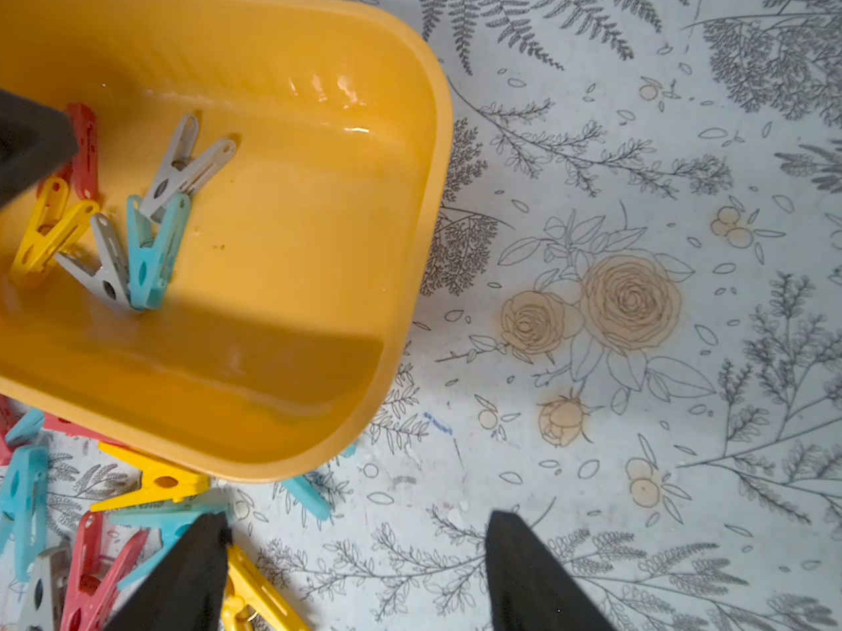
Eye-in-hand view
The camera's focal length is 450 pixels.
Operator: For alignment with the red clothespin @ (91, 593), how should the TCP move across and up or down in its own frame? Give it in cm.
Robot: 12.0 cm to the left; 11.8 cm down
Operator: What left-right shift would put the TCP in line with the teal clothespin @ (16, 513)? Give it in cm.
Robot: 16.4 cm to the left
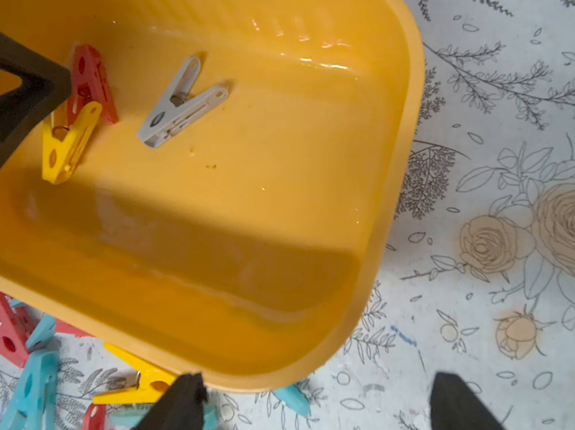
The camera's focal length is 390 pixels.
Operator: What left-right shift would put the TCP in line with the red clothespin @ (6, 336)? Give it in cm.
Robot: 17.8 cm to the left
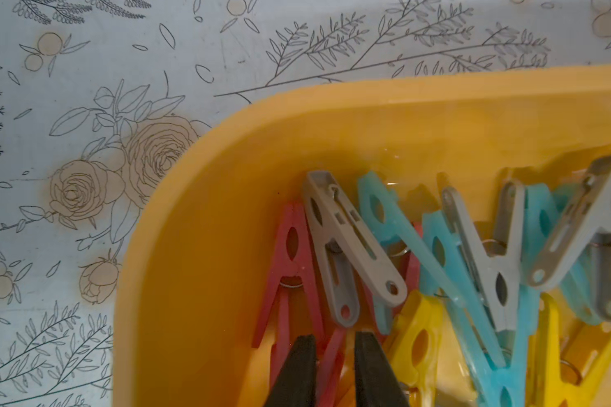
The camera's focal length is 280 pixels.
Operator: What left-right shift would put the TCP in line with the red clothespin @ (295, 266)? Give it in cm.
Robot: 1.4 cm to the left
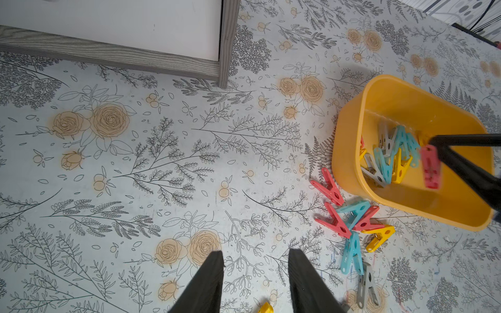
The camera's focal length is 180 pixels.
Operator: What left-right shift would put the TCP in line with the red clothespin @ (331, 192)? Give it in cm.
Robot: 11.2 cm to the right
